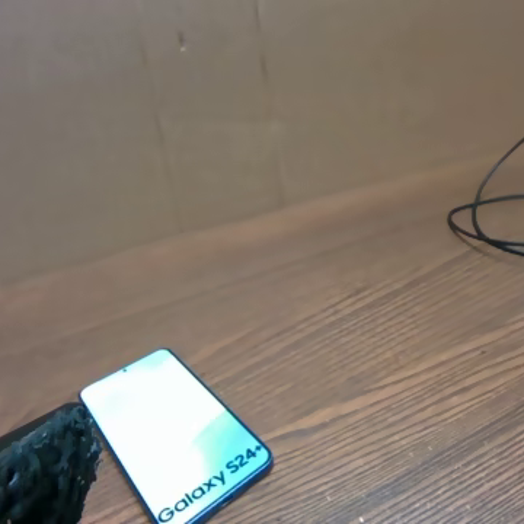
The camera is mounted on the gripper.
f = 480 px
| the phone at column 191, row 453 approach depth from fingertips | 137 millimetres |
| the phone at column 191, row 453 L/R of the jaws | left |
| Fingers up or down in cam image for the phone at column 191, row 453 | down |
